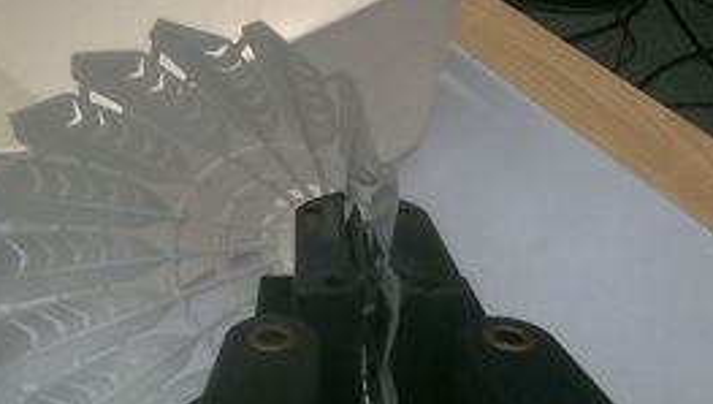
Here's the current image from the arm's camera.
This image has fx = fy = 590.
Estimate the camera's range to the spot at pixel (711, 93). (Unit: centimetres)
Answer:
Approx. 141.7 centimetres.
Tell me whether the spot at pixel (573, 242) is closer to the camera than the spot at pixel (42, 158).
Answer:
Nope.
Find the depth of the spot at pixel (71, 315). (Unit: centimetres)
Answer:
Approx. 14.4 centimetres.
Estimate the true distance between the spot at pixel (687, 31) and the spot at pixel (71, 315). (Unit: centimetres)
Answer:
Approx. 171.9 centimetres.
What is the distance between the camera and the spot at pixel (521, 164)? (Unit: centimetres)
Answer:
Approx. 39.6 centimetres.
